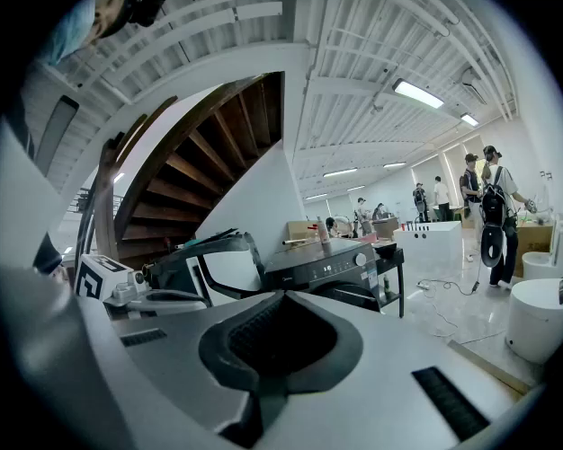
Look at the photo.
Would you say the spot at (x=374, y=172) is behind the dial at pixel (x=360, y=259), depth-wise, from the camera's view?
Yes.
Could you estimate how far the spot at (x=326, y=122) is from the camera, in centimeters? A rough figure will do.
Roughly 200cm.
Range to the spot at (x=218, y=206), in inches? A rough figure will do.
Roughly 81in.
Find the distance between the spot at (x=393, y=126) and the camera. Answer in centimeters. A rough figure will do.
Roughly 212cm.
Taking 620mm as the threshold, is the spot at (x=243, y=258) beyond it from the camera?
Yes.
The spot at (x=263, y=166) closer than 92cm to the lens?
No.
